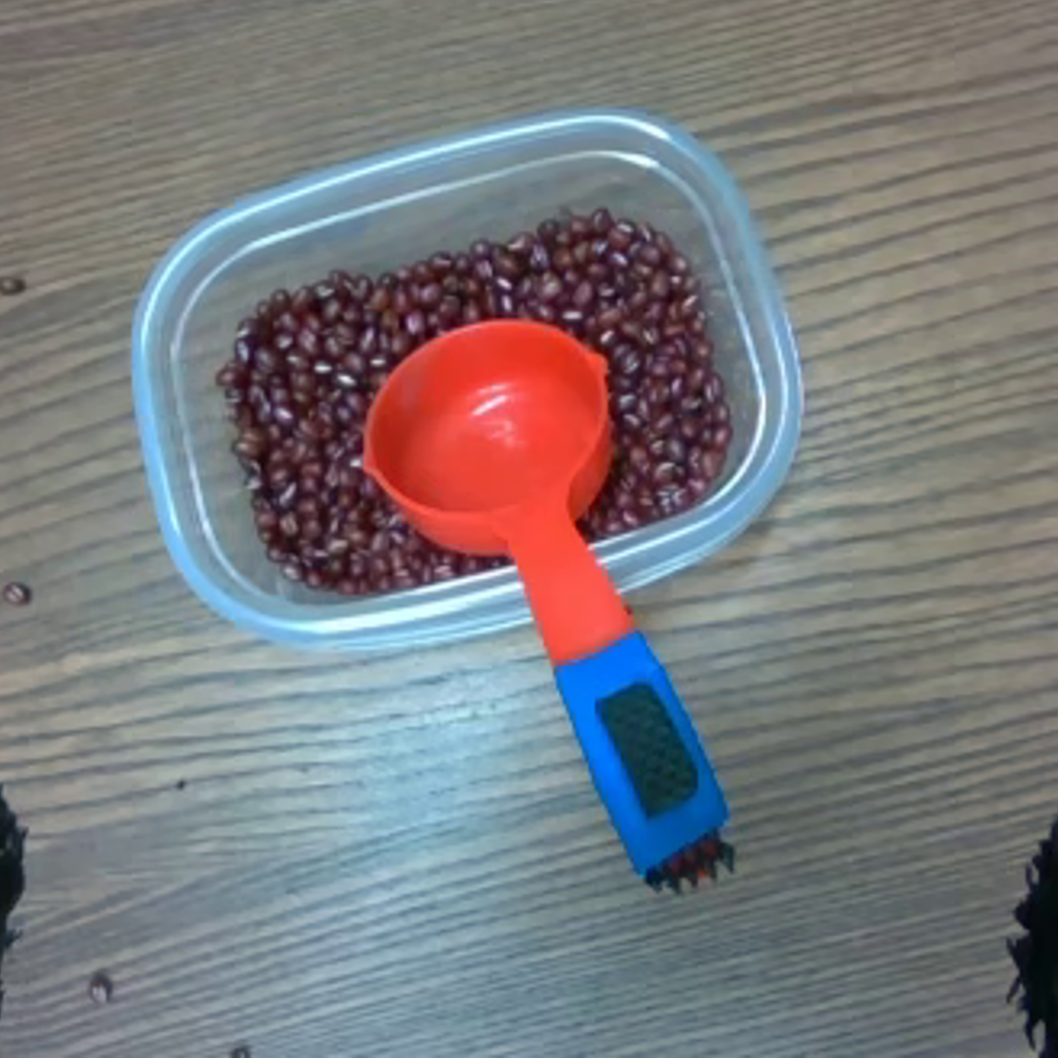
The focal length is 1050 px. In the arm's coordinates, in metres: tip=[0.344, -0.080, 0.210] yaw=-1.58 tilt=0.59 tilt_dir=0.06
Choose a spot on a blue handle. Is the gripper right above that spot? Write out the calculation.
Blue handle: pixel (641, 750)
Going straight down, the gripper lands at: (566, 738)
Error right in the image ≈ 0.015 m
Error up in the image ≈ -0.003 m
Image right, in the arm's axes = (cos(yaw), sin(yaw)) = (cos(-1.58), sin(-1.58)) = (-0.009, -1.000)
Image up, in the arm's axes = (-sin(yaw), cos(yaw)) = (1.000, -0.009)
Move = error right · image right + error up · image up = 0.015 · (-0.009, -1.000) + (-0.003) · (1.000, -0.009) = (-0.003, -0.015) m
New position = tip + move = (0.344, -0.080) + (-0.003, -0.015) = (0.341, -0.095) m
Distance to move = √((-0.003)² + (-0.015)²) = 0.015 m
Lined up (within 0.02 m)? 0.015 < 0.02, so yes
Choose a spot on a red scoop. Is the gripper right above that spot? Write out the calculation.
Red scoop: pixel (496, 445)
Going straight down, the gripper lands at: (566, 738)
Error right in the image ≈ -0.022 m
Error up in the image ≈ 0.073 m
Image right, in the arm's axes = (cos(yaw), sin(yaw)) = (cos(-1.58), sin(-1.58)) = (-0.009, -1.000)
Image up, in the arm's axes = (-sin(yaw), cos(yaw)) = (1.000, -0.009)
Move = error right · image right + error up · image up = -0.022 · (-0.009, -1.000) + 0.073 · (1.000, -0.009) = (0.073, 0.021) m
New position = tip + move = (0.344, -0.080) + (0.073, 0.021) = (0.417, -0.059) m
Distance to move = √(0.073² + 0.021²) = 0.076 m
Lined up (within 0.02 m)? 0.076 ≥ 0.02, so no
